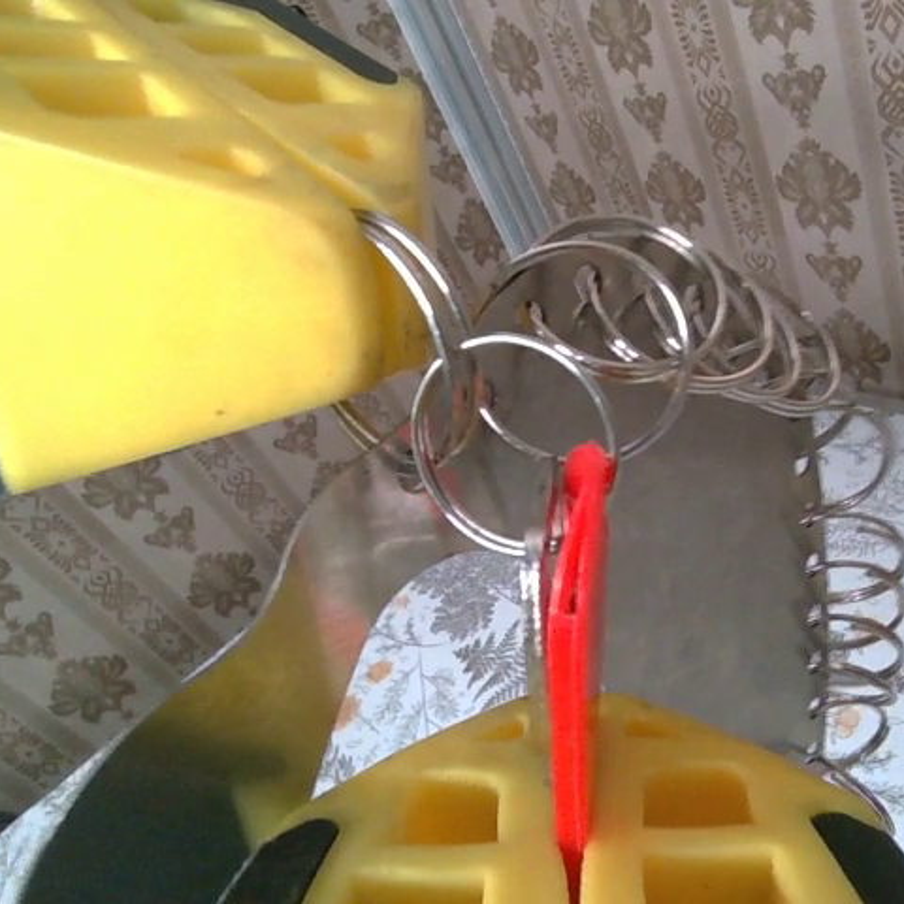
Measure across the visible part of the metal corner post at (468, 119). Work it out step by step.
Physical span ≈ 5.4 cm
Edge pixels: (448, 129), (497, 106)
Span in the image = √((497 - 448)² + (129 - 106)²) = 54 px
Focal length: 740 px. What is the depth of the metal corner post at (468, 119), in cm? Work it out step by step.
Distance = focal length · physical span / span in the image = 740 · 5.4 / 54 = 74.0 cm
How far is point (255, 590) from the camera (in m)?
0.736
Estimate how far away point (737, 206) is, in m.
0.586
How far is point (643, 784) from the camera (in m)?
0.069
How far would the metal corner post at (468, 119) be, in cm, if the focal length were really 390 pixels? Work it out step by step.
Distance = focal length · physical span / span in the image = 390 · 5.4 / 54 = 39.0 cm
